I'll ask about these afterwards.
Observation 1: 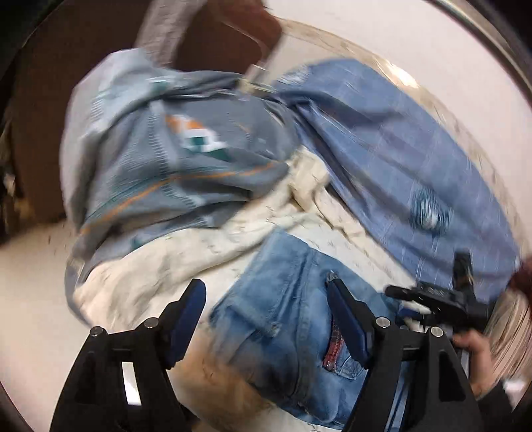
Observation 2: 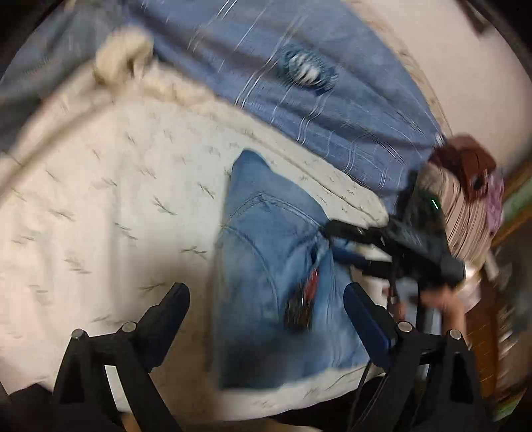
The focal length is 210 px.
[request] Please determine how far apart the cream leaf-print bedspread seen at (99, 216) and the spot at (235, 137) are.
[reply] I'd say 0.245 metres.
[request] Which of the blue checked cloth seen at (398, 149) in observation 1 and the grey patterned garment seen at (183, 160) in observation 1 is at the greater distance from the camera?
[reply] The blue checked cloth is further.
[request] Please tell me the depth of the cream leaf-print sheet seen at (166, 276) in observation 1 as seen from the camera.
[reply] The depth is 0.177 metres.
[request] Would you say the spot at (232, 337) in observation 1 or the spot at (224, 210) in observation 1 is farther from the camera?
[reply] The spot at (224, 210) in observation 1 is more distant.
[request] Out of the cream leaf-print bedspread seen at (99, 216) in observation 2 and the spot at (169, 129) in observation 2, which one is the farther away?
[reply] The spot at (169, 129) in observation 2 is farther.
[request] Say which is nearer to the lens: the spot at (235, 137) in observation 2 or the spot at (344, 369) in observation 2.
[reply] The spot at (344, 369) in observation 2, I think.
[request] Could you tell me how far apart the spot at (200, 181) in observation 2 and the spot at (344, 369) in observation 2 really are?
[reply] Around 0.299 metres.
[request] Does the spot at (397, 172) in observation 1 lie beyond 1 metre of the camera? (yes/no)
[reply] No.
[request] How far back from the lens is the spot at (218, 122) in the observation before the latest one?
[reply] Maybe 0.267 metres.
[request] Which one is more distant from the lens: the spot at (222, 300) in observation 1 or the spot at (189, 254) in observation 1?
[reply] The spot at (189, 254) in observation 1 is more distant.
